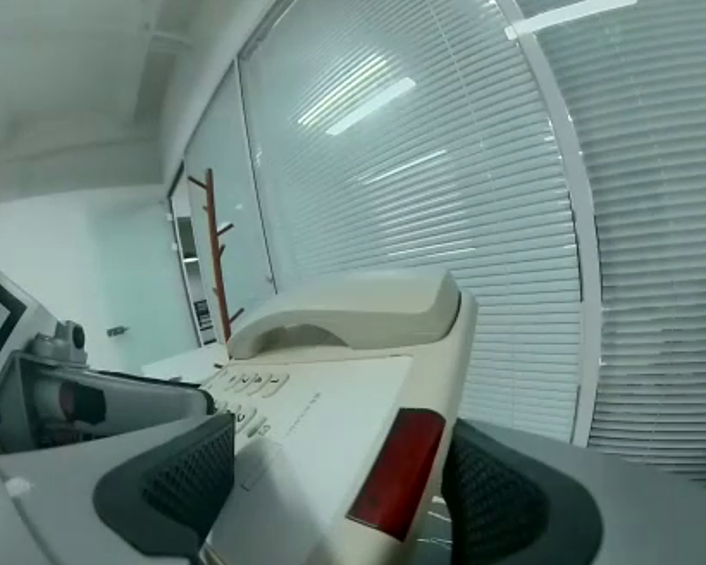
When the surface at (155, 360) and the surface at (460, 164) are compared by distance to the camera, the closer is the surface at (460, 164).
The surface at (474, 126) is at a depth of 514 mm.
The picture puts the surface at (439, 529) at a depth of 329 mm.
From the viewpoint of this photo, the surface at (510, 350) is 545 mm away.
The range from the camera to the surface at (150, 124) is 2311 mm.
Straight-line distance, the surface at (439, 529) to the surface at (460, 164): 739 mm.
The surface at (515, 242) has a depth from the camera of 509 mm.
